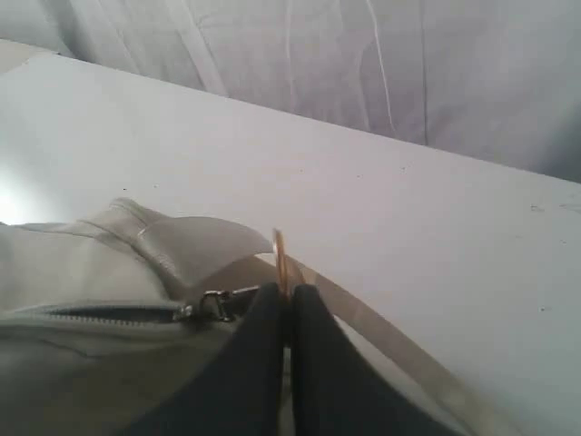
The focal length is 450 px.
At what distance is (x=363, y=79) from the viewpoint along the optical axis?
56.3 cm

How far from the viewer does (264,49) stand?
648 millimetres

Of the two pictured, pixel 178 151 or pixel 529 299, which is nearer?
pixel 529 299

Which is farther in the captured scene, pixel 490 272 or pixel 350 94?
pixel 350 94

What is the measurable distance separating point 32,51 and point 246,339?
1.167 meters

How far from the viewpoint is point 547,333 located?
0.955 ft

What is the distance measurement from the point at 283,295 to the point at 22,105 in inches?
34.24

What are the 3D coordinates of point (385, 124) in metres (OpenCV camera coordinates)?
(0.125, -0.096, 0.585)

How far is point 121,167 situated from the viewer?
1.880 ft

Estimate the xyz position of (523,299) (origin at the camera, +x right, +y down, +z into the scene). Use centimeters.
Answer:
(16.1, 7.0, 31.2)

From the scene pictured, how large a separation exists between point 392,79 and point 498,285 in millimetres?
295

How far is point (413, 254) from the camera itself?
36.2 cm

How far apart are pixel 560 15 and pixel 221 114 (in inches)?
15.50

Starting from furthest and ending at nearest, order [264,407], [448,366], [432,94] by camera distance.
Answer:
1. [432,94]
2. [448,366]
3. [264,407]

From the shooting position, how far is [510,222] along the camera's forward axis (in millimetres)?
359

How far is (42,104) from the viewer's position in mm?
789

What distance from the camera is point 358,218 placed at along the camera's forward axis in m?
0.405
